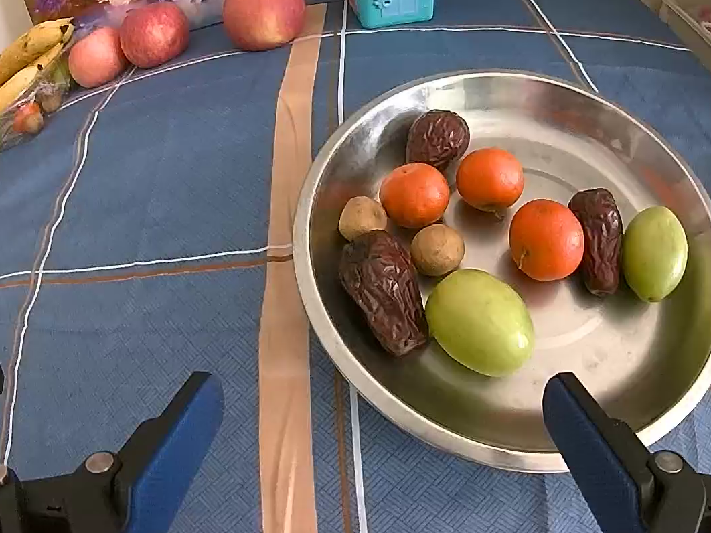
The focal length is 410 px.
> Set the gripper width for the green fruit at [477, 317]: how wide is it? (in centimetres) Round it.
5 centimetres.
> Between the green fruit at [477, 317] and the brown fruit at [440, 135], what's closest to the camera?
The green fruit.
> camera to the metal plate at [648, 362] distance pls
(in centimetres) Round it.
17 centimetres.
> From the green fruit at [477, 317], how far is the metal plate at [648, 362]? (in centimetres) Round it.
10 centimetres.
